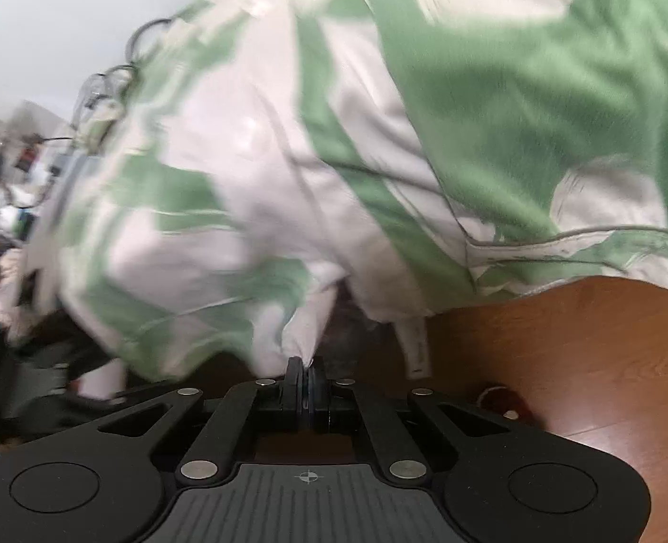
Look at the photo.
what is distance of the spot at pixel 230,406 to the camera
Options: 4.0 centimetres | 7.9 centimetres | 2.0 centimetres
7.9 centimetres

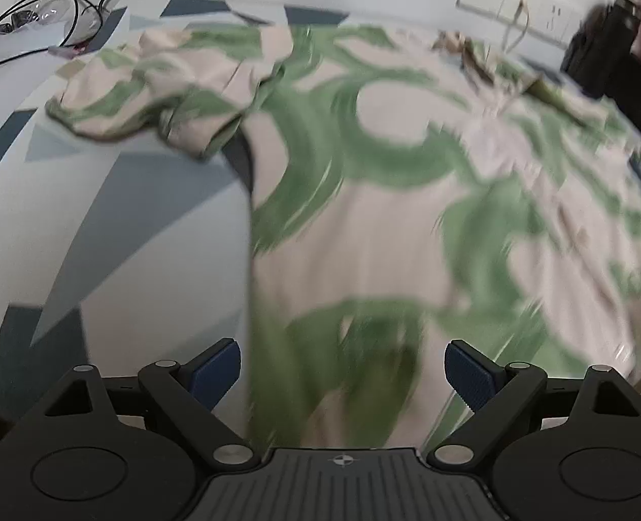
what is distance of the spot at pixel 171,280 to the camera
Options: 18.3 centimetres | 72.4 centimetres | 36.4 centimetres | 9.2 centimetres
18.3 centimetres

